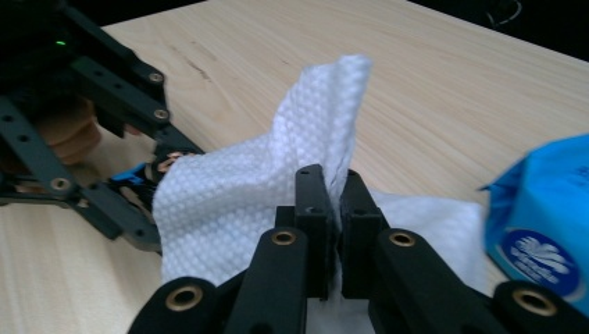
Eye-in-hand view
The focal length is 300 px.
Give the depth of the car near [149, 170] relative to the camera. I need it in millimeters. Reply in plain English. The depth of the car near [149, 170] is 155 mm.
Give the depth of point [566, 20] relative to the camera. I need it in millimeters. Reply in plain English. The depth of point [566, 20] is 1358 mm.
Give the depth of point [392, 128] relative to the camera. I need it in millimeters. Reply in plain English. The depth of point [392, 128] is 251 mm.
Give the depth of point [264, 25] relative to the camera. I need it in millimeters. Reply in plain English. The depth of point [264, 25] is 393 mm.
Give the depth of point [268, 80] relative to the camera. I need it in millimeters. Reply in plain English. The depth of point [268, 80] is 303 mm.
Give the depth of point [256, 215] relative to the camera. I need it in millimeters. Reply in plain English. The depth of point [256, 215] is 114 mm.
